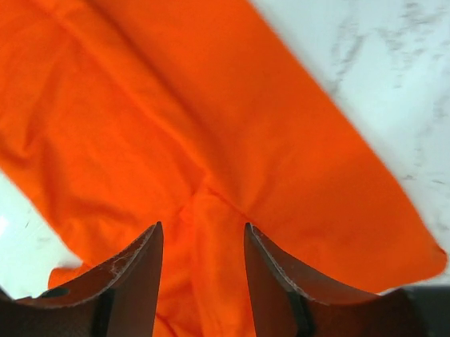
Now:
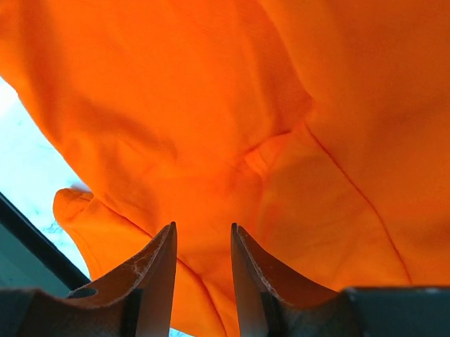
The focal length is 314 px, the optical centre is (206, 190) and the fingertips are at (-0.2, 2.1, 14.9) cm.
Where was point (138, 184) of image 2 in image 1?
[113, 248]
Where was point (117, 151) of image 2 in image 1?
[98, 227]
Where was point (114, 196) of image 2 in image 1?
[97, 259]
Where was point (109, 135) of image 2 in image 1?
[92, 217]
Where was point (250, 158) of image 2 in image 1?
[181, 214]
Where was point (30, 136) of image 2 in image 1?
[34, 234]
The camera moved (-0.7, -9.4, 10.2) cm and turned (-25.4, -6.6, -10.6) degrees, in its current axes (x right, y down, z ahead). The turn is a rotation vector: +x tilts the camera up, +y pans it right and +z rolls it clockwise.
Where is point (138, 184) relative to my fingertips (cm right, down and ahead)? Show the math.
Match in image 1: (113, 248)
Lens distortion: small
Without the rotation = (113, 248) rotated by (25.4, 6.6, 10.6) degrees = (154, 92)
Shift in y = 92 - 184 = -92 px
Pixels from centre = 92 - 190 = -98 px
Depth = (focal length * move down - pixels from centre * move ahead) / shift = (314 * (-9.4) - (-98) * 10.2) / (-92) = (-2951.6 - (-999.6)) / (-92) = -1952 / (-92) = 21.2 cm
Right of the camera = (x - centre x) * depth / focal length = (138 - 206) * 21.2 / 314 = -4.6 cm
Down from the camera = (y - centre y) * depth / focal length = (184 - 190) * 21.2 / 314 = -0.4 cm
Offset = (right, down, depth) - fingertips = (-4.6, -0.4, 21.2) - (-0.2, 2.1, 14.9) = (-4.4, -2.5, 6.3) cm
Between the fingers? no
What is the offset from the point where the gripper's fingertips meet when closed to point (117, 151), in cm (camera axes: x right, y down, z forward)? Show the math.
Match in image 1: (98, 227)
Lens distortion: small
Without the rotation = (98, 227) rotated by (25.4, 6.6, 10.6) degrees = (140, 67)
Shift in y = 67 - 151 = -84 px
Pixels from centre = 67 - 190 = -123 px
Depth = (focal length * move down - pixels from centre * move ahead) / shift = (314 * (-9.4) - (-123) * 10.2) / (-84) = (-2951.6 - (-1254.6)) / (-84) = -1697 / (-84) = 20.2 cm
Right of the camera = (x - centre x) * depth / focal length = (117 - 206) * 20.2 / 314 = -5.7 cm
Down from the camera = (y - centre y) * depth / focal length = (151 - 190) * 20.2 / 314 = -2.5 cm
Offset = (right, down, depth) - fingertips = (-5.7, -2.5, 20.2) - (-0.2, 2.1, 14.9) = (-5.5, -4.6, 5.3) cm
Between the fingers? no
